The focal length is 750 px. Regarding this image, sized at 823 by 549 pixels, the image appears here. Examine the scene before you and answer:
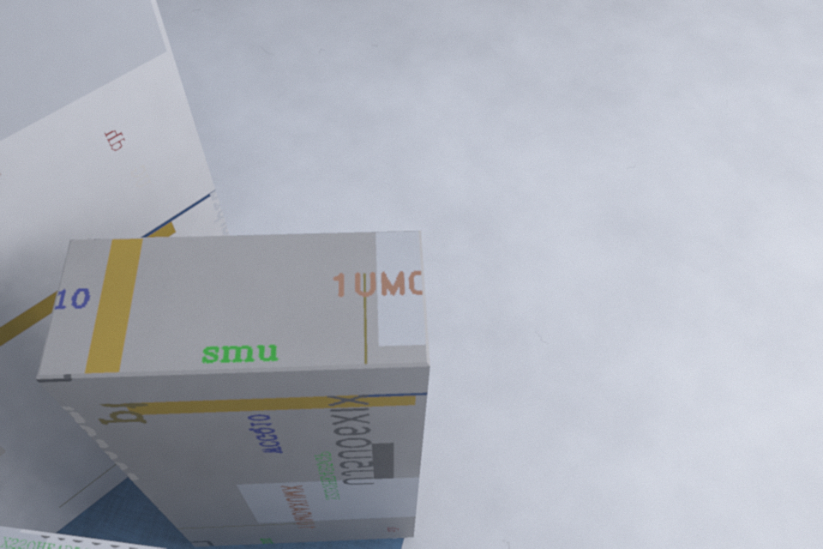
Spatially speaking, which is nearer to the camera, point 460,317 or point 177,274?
point 177,274

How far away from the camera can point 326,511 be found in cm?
29.3

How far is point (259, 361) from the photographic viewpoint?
186mm

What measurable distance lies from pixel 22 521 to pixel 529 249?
10.97 inches

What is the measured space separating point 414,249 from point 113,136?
92 millimetres

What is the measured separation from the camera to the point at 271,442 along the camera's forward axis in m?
0.226

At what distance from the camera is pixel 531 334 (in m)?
0.392

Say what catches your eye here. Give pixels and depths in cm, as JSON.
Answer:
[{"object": "box", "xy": [251, 378], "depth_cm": 18.8}]

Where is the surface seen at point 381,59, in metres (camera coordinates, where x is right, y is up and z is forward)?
(-0.020, 0.144, 0.503)

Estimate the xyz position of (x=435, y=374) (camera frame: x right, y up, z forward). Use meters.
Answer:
(0.012, -0.051, 0.379)

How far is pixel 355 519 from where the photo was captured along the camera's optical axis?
304 mm

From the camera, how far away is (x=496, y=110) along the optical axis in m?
0.480

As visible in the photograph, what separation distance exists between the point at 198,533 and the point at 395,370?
172 mm

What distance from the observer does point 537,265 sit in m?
0.416

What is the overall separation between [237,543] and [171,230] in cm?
15.1

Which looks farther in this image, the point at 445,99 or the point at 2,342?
the point at 445,99

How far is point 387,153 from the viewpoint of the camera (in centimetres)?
45.8

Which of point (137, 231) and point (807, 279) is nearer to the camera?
point (137, 231)
